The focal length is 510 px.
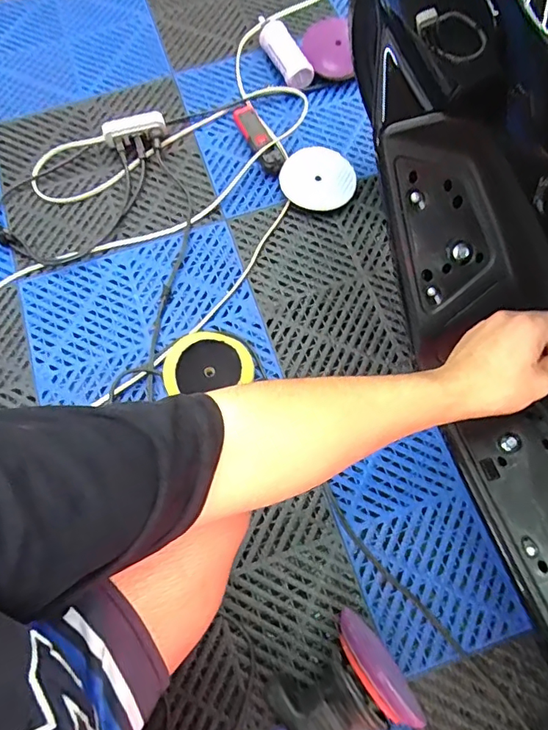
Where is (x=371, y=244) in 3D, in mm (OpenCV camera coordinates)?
(181, -224, 939)

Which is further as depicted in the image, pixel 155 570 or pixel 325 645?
pixel 325 645

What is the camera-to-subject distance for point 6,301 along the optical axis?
0.922 m

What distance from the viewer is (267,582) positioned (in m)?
0.737

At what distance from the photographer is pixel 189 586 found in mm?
391

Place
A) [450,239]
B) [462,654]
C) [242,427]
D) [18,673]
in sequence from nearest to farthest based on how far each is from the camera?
[18,673], [242,427], [450,239], [462,654]

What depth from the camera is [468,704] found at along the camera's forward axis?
0.675 metres

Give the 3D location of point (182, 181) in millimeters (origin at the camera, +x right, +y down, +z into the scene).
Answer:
(-183, -366, 1010)

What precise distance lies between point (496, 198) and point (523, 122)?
0.214ft

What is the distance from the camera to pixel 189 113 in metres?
1.060

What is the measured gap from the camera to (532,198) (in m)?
0.464

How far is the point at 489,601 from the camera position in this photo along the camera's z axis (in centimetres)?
71.0

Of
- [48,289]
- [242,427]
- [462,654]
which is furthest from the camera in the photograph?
[48,289]

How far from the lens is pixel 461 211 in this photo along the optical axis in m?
0.477

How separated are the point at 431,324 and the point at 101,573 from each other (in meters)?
0.376

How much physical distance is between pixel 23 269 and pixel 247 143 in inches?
19.69

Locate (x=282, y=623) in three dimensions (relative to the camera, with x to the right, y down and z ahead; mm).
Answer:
(12, 368, 718)

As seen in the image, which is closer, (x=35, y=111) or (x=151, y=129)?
(x=151, y=129)

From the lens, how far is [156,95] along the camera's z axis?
108.7 centimetres

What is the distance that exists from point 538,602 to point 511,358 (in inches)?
9.01

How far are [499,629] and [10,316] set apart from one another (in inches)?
36.73

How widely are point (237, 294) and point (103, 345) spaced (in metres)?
0.253

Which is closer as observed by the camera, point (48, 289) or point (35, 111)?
point (48, 289)
